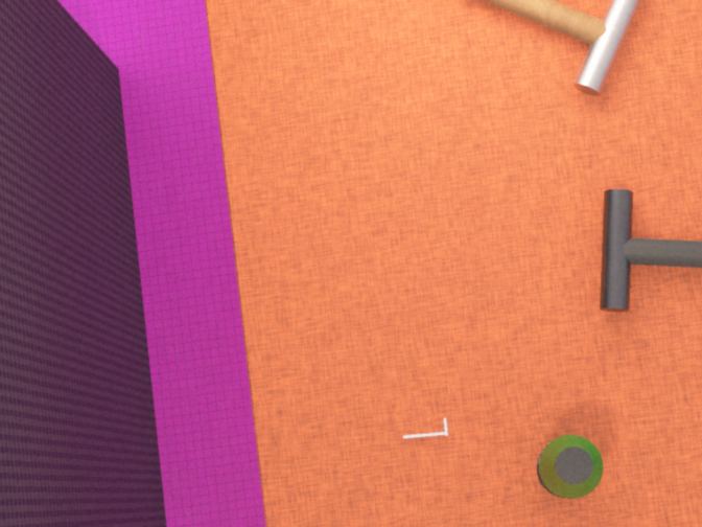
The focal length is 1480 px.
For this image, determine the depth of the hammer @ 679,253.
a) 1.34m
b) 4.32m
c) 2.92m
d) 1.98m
a)
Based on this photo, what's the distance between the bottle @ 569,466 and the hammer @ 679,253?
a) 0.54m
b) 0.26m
b)
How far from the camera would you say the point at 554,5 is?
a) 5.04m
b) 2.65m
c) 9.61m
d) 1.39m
d)
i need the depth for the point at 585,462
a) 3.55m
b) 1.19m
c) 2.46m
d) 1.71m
b)
